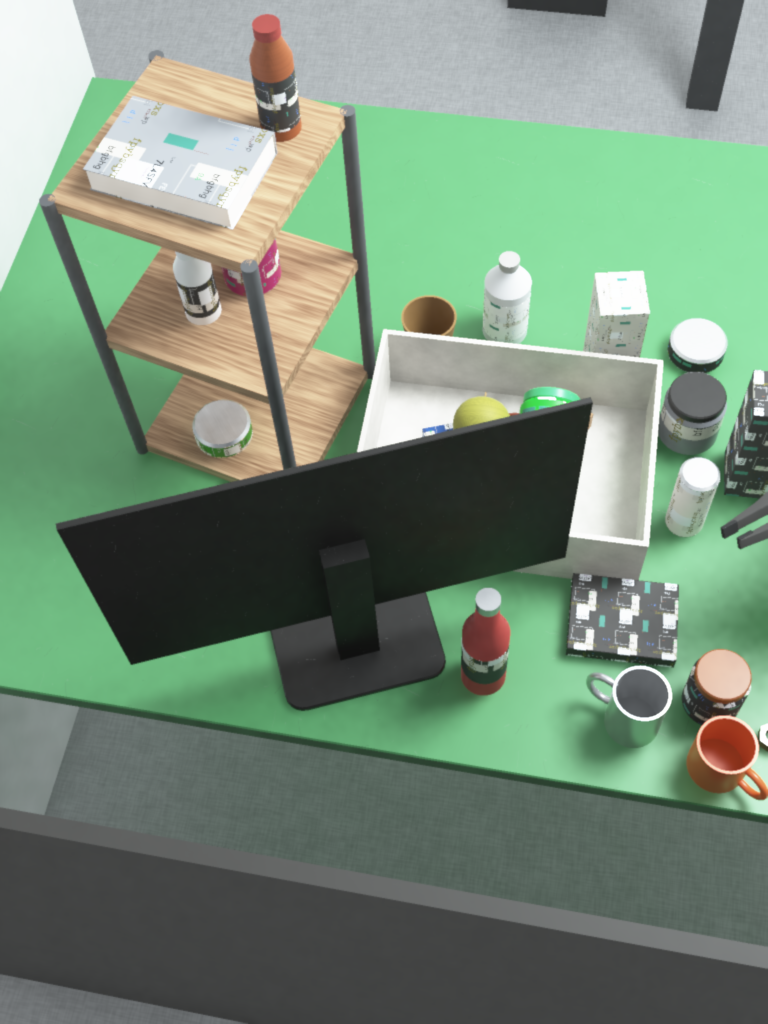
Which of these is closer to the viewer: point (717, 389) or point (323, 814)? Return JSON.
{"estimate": "point (717, 389)"}
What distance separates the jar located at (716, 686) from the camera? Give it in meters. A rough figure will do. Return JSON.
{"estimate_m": 1.6}
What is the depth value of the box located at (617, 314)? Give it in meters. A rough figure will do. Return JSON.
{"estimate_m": 1.7}
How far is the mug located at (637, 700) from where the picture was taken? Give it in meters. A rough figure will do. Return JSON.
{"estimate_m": 1.7}
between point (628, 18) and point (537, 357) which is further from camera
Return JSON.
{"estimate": "point (628, 18)"}
